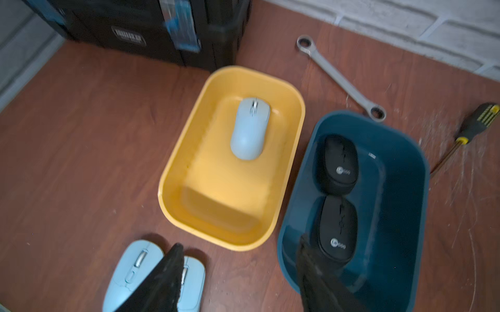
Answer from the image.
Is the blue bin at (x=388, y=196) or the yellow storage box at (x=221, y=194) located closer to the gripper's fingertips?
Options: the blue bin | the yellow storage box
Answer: the yellow storage box
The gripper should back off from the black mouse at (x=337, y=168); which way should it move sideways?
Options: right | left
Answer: left
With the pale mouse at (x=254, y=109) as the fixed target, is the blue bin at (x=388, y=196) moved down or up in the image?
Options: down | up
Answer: up
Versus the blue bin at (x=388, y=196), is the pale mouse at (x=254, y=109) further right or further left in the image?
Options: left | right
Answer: left
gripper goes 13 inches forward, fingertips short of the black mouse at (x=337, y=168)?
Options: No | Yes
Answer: No
